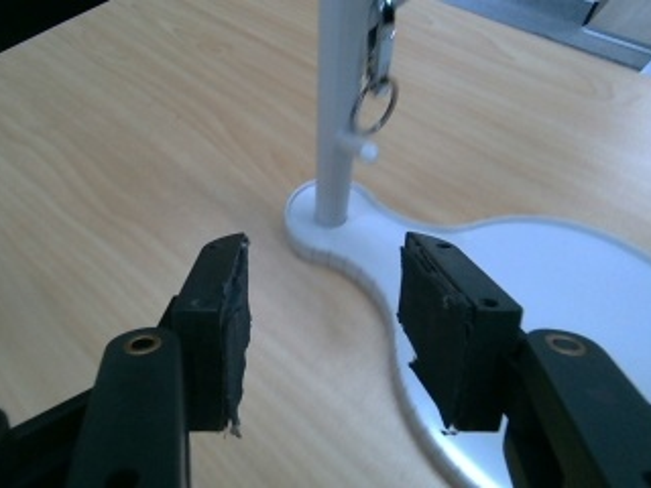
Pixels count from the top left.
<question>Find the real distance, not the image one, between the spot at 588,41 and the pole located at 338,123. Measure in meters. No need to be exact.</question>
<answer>1.58</answer>
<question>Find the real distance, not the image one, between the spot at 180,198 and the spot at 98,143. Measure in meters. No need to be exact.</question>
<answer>0.09</answer>
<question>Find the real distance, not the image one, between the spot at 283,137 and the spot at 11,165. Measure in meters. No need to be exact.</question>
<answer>0.21</answer>
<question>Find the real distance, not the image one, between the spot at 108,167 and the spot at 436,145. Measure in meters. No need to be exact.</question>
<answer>0.24</answer>
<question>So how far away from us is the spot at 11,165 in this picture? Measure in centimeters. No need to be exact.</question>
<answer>32</answer>
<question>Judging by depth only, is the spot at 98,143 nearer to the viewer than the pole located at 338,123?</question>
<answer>no</answer>
